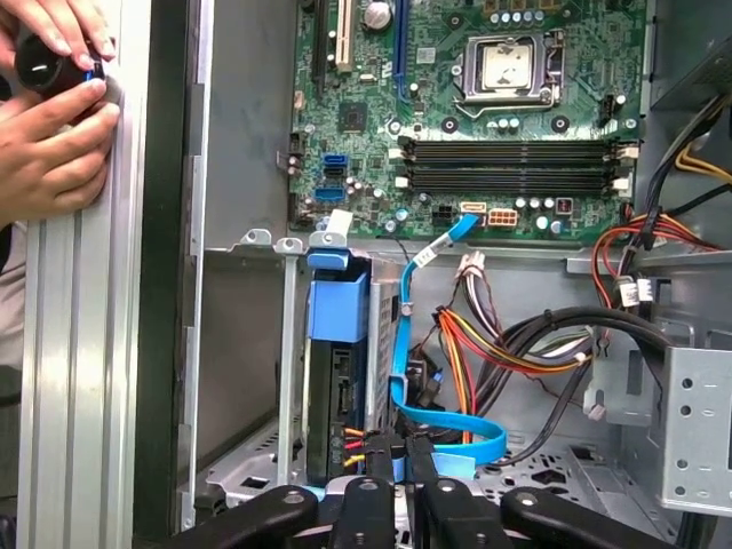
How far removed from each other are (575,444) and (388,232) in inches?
8.17

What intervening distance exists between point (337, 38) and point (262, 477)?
0.984 ft

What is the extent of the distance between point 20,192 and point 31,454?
0.250 m

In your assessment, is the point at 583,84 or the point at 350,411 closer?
the point at 350,411

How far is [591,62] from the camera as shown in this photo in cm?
30.9

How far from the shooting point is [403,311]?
278mm

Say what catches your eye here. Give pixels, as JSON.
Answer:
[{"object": "blue data cable", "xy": [402, 337]}]

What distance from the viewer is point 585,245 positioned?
12.50 inches

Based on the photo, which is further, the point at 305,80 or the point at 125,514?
the point at 125,514

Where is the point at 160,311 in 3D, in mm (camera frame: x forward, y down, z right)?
(201, 14, -92)

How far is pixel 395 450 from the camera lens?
153 mm

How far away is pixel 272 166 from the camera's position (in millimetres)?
332

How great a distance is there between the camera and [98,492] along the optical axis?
41.6 cm

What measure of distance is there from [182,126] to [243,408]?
0.586ft

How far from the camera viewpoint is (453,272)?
13.35 inches

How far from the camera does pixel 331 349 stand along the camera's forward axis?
20.7 cm

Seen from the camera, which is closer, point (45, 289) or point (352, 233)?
point (352, 233)

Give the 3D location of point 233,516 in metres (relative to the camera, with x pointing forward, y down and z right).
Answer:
(0.100, 0.053, -0.029)
